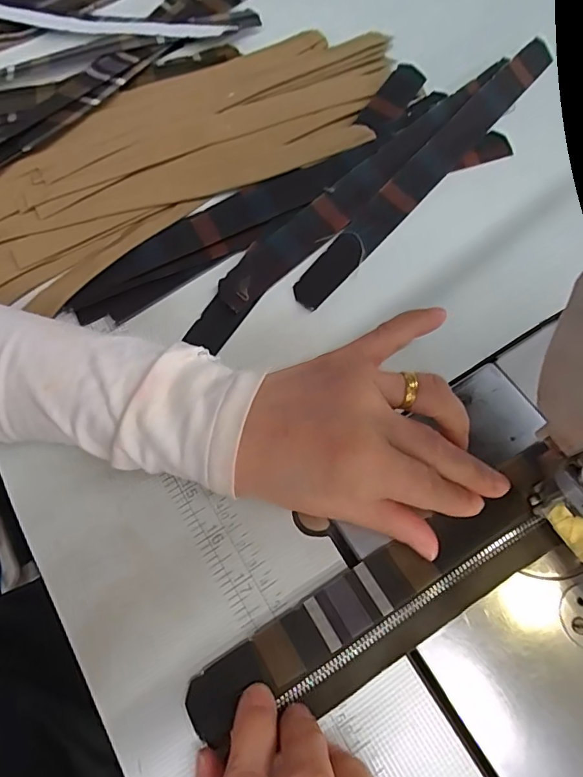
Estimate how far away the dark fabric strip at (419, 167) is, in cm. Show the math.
Edge pixels: (547, 51), (301, 306)
Actual size ≈ 21.9 cm
Apparent size = √((547 - 301)² + (306 - 51)²) = 354 px
Focal length ≈ 490 px
Distance = focal length × actual size / apparent size = 490 × 21.9 / 354 = 30.3 cm
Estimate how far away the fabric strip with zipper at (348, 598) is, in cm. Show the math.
Edge pixels: (190, 720), (543, 478)
Actual size ≈ 18.5 cm
Apparent size = √((543 - 190)² + (720 - 478)²) = 428 px
Distance = focal length × actual size / apparent size = 490 × 18.5 / 428 = 21.2 cm
